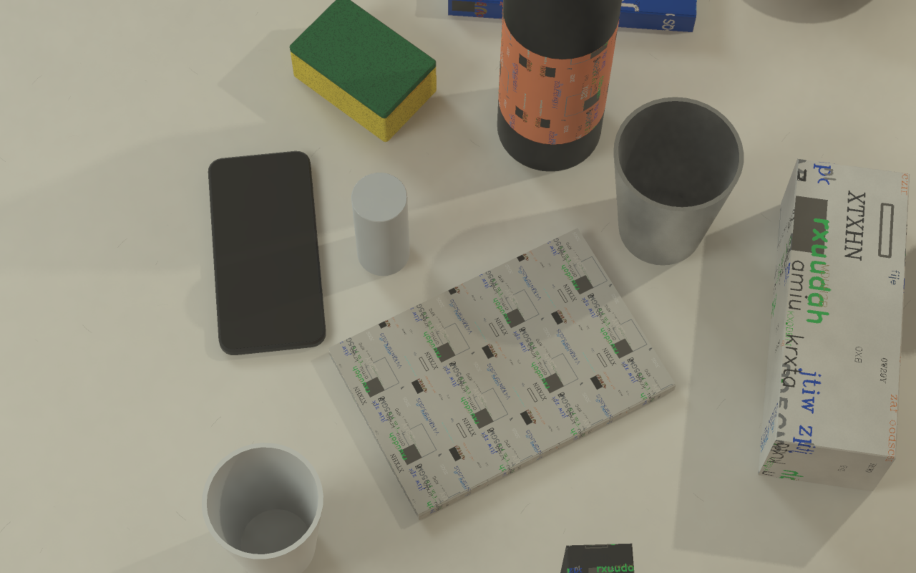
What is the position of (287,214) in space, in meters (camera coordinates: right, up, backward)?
(-0.120, 0.051, -1.235)

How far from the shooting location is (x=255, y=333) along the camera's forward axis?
119.7cm

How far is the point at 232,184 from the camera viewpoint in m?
1.245

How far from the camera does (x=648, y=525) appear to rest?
45.28 inches

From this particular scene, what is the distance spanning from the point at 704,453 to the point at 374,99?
0.337 meters

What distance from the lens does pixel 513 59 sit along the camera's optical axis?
115.3 cm

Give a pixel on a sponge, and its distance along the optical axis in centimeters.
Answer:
[363, 68], 124.8 centimeters

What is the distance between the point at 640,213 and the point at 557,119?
3.63 inches

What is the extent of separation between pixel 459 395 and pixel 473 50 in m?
0.278

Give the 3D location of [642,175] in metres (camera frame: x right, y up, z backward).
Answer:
(0.129, 0.078, -1.226)

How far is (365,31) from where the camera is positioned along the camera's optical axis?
1.261m

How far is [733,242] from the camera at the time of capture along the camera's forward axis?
4.059ft

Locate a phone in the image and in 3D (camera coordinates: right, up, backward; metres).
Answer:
[265,253], at (-0.134, 0.023, -1.222)

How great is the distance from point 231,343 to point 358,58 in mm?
225

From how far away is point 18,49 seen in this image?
4.268 feet

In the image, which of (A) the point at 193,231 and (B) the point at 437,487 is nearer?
(B) the point at 437,487

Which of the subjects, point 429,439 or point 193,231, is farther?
point 193,231

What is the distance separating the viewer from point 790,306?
1143 mm
